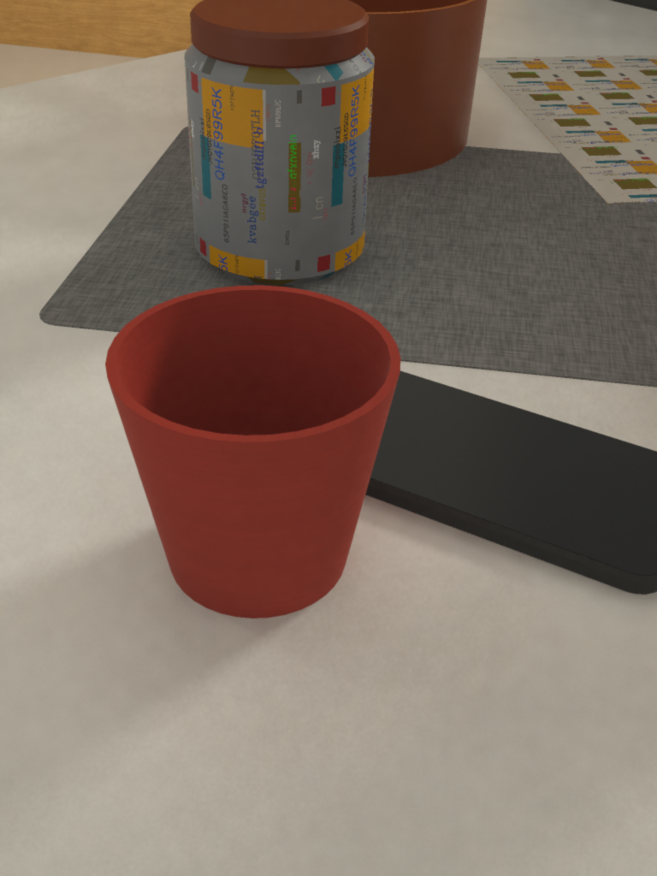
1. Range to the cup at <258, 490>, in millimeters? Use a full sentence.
The camera is separated from the cup at <258, 490> by 268 millimetres.
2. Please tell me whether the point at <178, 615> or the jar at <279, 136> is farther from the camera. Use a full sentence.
Given the point at <178, 615> and the jar at <279, 136>, the farther one from the lens is the jar at <279, 136>.
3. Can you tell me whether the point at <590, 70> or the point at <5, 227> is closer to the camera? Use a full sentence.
Of the point at <590, 70> and the point at <5, 227>, the one in front from the camera's view is the point at <5, 227>.
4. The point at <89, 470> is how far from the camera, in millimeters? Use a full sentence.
Along the camera's viewing axis, the point at <89, 470> is 368 millimetres out.
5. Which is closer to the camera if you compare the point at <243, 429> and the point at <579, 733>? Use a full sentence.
Of the point at <243, 429> and the point at <579, 733>, nearest the camera position is the point at <579, 733>.
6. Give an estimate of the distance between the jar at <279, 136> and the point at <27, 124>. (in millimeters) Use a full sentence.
The actual distance between the jar at <279, 136> and the point at <27, 124> is close to 299 millimetres.
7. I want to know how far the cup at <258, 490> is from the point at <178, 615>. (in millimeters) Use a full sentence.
The distance of the cup at <258, 490> from the point at <178, 615> is about 67 millimetres.
